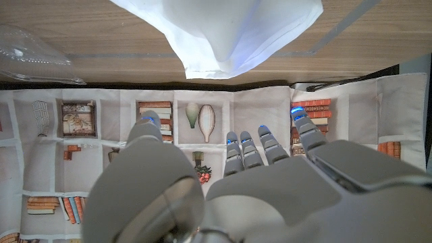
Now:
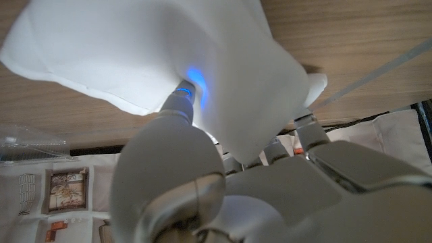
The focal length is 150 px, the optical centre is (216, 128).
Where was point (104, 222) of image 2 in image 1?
[112, 149]
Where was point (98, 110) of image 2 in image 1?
[97, 18]
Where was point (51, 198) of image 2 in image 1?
[64, 124]
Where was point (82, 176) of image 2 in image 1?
[89, 108]
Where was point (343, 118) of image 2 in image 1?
[346, 71]
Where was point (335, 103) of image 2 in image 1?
[338, 42]
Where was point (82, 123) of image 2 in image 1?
[83, 39]
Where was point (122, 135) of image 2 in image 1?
[123, 65]
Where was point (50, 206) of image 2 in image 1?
[64, 131]
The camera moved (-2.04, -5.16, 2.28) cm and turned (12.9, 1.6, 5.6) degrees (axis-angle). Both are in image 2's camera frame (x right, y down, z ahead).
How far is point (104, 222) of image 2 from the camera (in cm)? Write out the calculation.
Match in image 1: (112, 149)
Lens distortion: small, but non-square pixels can throw off triangulation
Estimated depth ≈ 50.1 cm
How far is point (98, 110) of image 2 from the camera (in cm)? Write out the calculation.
Match in image 1: (97, 18)
Lens distortion: small, but non-square pixels can throw off triangulation
Estimated depth ≈ 20.7 cm
